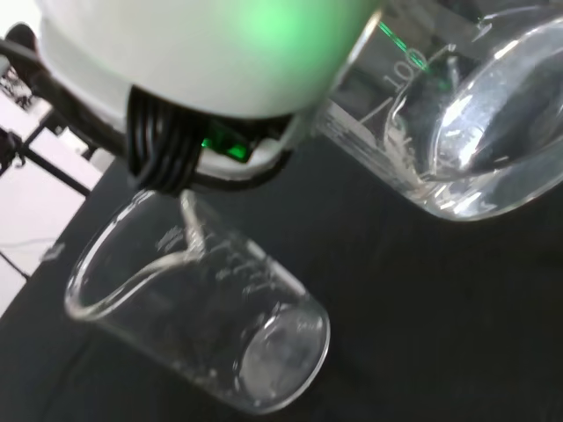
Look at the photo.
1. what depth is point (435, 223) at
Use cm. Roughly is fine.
26 centimeters
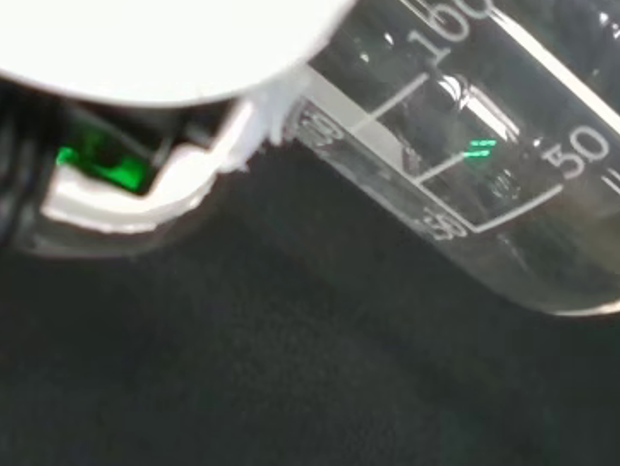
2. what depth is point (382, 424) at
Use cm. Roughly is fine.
29 centimeters
